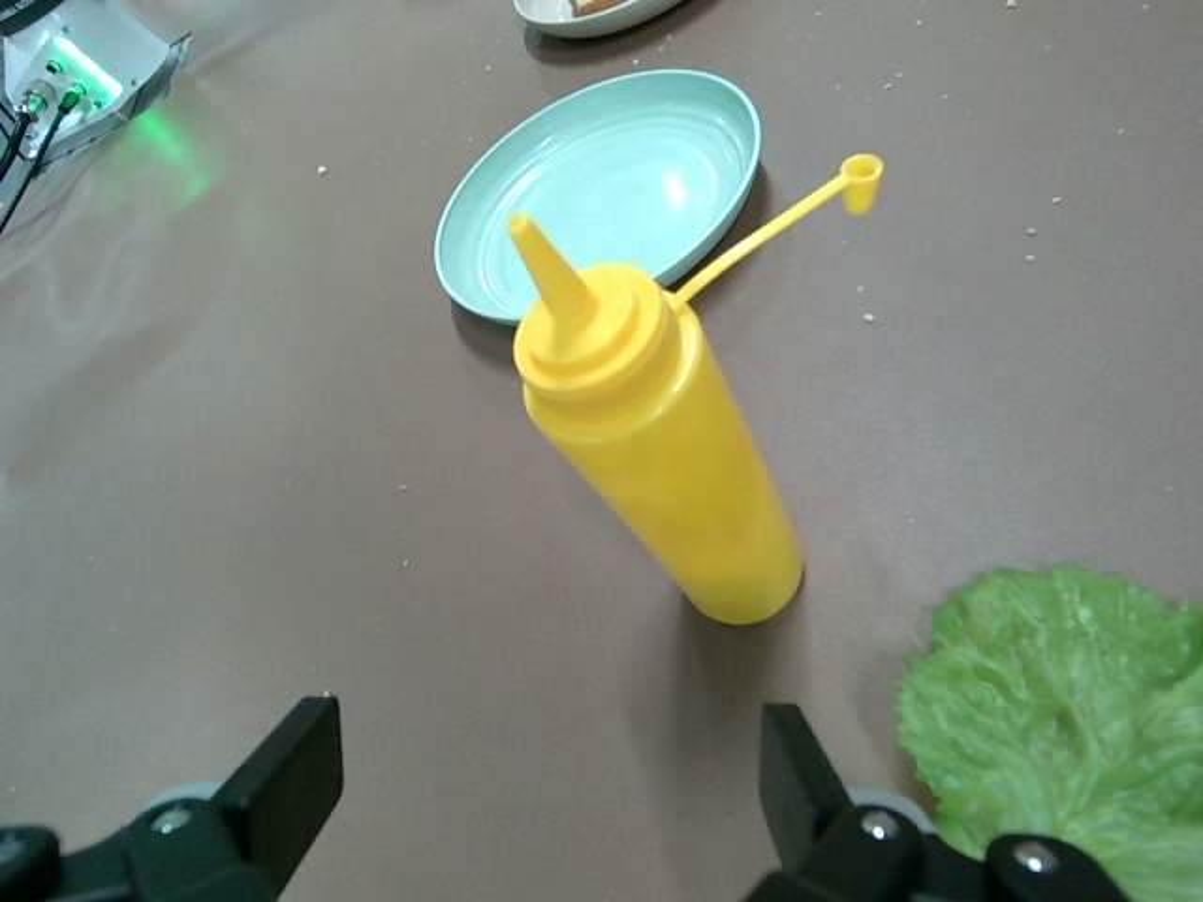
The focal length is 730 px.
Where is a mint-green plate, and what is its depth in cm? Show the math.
Position in the image: (632, 170)
Endpoints: (438, 232), (758, 152)
Size in the image = √((758 − 438)² + (232 − 152)²) = 330 px
True size ≈ 19.5 cm
Distance = focal length × true size / size in the image = 730 × 19.5 / 330 = 43.1 cm
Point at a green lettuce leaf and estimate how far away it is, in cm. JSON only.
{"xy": [1049, 713], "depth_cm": 21.4}
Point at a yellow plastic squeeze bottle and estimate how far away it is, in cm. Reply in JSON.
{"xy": [624, 386], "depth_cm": 16.1}
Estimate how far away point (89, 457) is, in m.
0.516
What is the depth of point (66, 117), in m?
0.911
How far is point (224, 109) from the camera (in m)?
0.791
